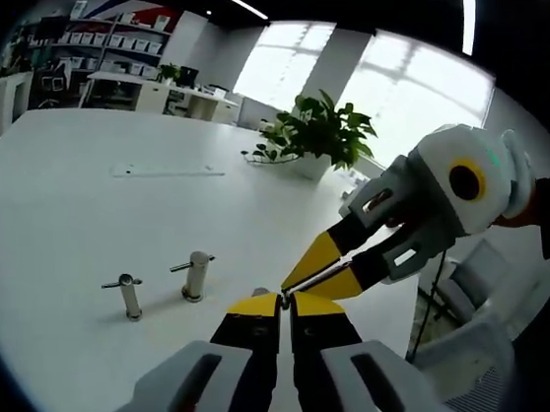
measured distance the surface at (318, 244) to the surface at (235, 53) = 17.5 ft
dist the surface at (364, 91) to the surface at (377, 152) = 2.7 ft
distance the surface at (400, 64) to the surface at (177, 105) = 13.5 ft
depth reading for the surface at (318, 244) = 0.4 ft
the surface at (177, 105) distance from lens = 12.2 ft
distance camera to the surface at (235, 53) = 12.8 ft
the surface at (377, 152) depth from viewpoint = 7.1 ft
